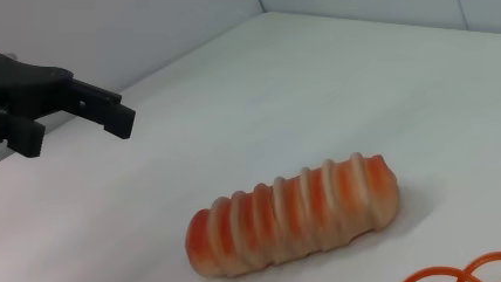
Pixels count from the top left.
I need the length of the loaf @ (314,211).
[A] 4.3 centimeters [B] 14.3 centimeters [C] 7.8 centimeters
Answer: [B]
Would the loaf @ (314,211) go between two walls 10 centimeters apart?
[A] No [B] Yes
Answer: [B]
Need depth of the loaf @ (314,211) from the camera.
[A] 27.3 centimeters [B] 72.0 centimeters [C] 44.4 centimeters [D] 16.8 centimeters
Answer: [C]
